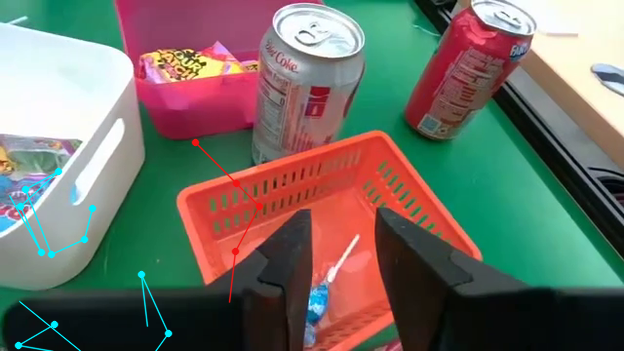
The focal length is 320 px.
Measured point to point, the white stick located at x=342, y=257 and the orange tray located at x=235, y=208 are 8.5 cm apart.
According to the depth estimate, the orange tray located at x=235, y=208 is 20.7 cm from the camera.
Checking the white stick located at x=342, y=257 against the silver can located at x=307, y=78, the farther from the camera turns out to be the white stick.
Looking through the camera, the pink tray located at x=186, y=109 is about 23.5 cm away.
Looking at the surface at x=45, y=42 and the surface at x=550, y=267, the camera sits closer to the surface at x=45, y=42.
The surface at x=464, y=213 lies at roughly 28.1 cm from the camera.
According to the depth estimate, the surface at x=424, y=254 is 7.4 cm from the camera.
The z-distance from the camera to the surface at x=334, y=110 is 19.5 cm.
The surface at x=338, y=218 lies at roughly 24.9 cm from the camera.
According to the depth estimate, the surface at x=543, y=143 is 34.7 cm from the camera.
